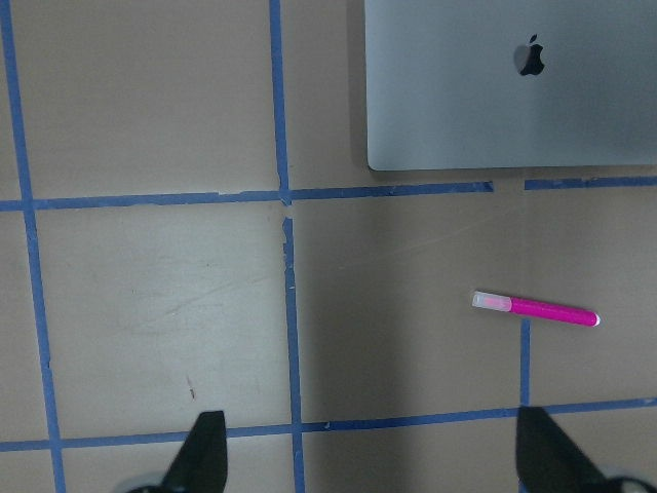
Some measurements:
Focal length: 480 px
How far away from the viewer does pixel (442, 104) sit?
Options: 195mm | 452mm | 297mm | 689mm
452mm
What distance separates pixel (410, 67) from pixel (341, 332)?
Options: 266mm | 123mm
266mm
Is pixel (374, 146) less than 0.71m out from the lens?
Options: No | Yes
Yes
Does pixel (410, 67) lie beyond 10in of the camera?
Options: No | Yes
Yes
